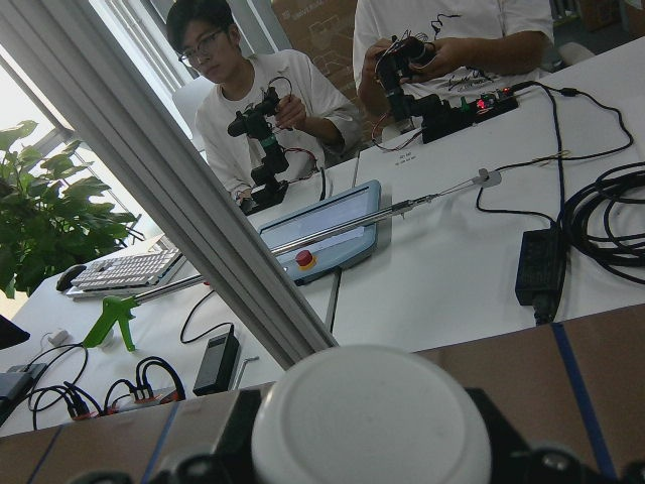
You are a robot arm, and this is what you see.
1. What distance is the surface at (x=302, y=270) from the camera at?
80 centimeters, roughly.
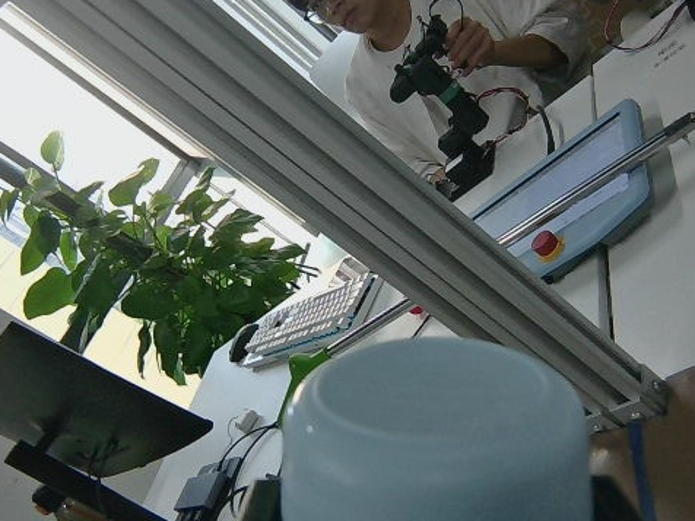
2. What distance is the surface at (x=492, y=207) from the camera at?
97 centimeters, roughly.
